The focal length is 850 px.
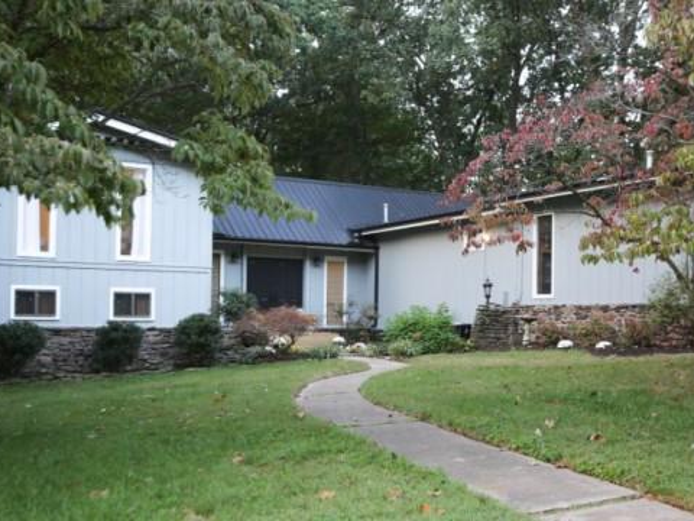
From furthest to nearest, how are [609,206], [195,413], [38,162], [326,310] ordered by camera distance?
[326,310] → [609,206] → [195,413] → [38,162]

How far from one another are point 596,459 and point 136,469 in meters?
3.34

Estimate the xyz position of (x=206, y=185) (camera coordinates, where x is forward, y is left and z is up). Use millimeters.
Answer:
(7273, 1202, 635)

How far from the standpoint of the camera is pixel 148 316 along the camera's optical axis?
16.5m

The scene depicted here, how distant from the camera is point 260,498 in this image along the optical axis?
17.5ft

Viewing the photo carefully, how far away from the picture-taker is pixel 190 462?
6390 mm

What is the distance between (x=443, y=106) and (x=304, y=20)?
761cm

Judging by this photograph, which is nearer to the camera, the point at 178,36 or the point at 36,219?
the point at 178,36

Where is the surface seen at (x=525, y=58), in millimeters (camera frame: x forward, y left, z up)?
(29673, -6254, 7063)

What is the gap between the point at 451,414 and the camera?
804cm

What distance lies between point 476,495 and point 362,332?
15502mm

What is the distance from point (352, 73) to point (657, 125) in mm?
22169

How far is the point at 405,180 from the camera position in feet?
117

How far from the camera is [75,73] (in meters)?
8.08

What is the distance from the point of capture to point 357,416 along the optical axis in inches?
331

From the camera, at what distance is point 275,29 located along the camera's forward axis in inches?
300

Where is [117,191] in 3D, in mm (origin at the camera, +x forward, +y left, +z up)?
(5300, 1422, 426)

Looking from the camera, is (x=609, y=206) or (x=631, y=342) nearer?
(x=609, y=206)

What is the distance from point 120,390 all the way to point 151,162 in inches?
223

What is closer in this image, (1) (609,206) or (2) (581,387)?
(2) (581,387)

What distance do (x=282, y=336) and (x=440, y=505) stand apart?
11479mm

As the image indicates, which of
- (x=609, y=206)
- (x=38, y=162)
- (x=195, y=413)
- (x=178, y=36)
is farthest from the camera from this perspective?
(x=609, y=206)

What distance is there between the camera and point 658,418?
7.54 metres
